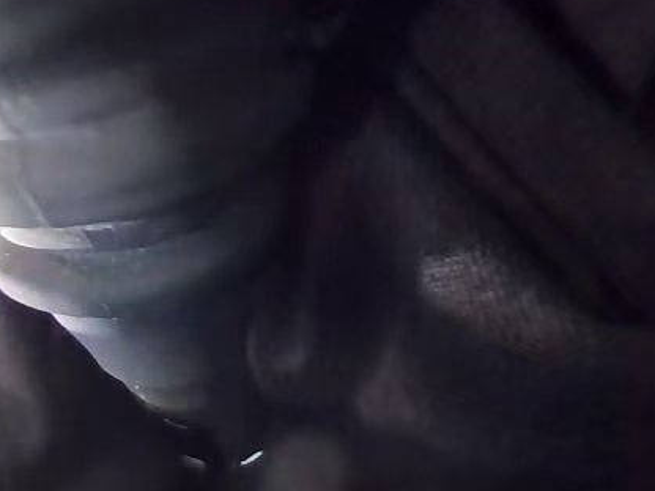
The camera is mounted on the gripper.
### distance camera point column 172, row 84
~5.3 cm

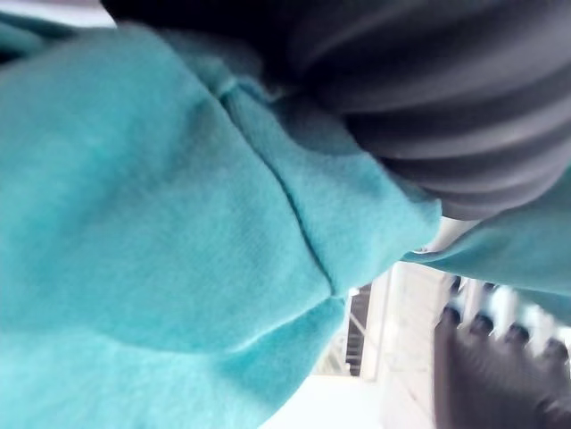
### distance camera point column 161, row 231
~5.9 cm

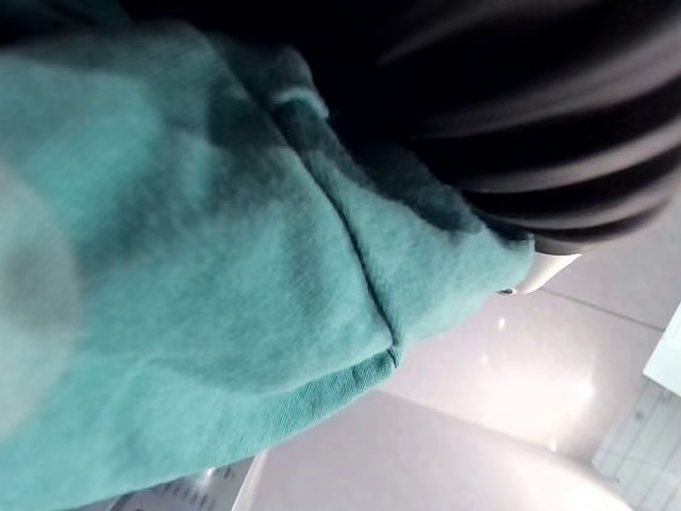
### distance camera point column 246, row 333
~6.0 cm

